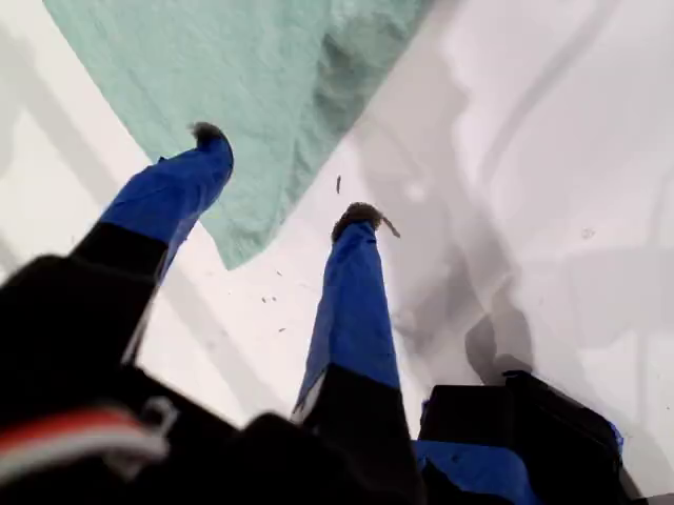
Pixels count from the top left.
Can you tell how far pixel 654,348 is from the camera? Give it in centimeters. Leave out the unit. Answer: 24.4
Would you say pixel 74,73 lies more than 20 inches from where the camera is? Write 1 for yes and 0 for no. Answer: 0
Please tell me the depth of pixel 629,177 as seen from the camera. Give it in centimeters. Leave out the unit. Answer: 22.1
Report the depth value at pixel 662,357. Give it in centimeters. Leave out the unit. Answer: 24.3
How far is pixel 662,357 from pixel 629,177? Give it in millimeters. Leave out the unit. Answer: 89
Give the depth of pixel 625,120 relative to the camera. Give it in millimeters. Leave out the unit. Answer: 213
